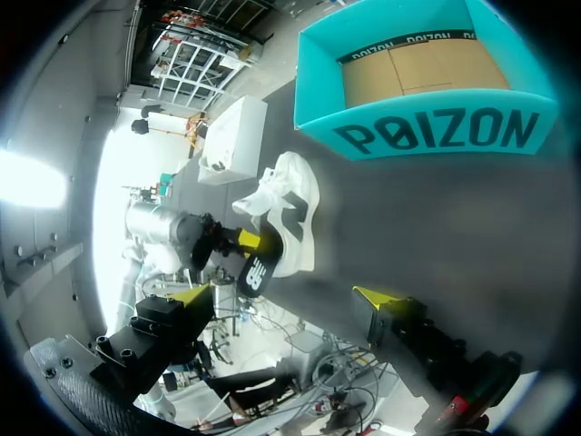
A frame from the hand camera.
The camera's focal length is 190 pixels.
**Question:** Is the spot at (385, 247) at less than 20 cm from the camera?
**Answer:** no

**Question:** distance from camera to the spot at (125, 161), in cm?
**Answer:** about 322.3 cm

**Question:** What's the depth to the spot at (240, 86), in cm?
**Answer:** about 291.0 cm

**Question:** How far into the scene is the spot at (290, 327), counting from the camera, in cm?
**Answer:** about 149.1 cm

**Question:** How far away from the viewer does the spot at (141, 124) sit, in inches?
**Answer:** about 126.0 in

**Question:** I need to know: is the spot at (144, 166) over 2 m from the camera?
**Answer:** yes

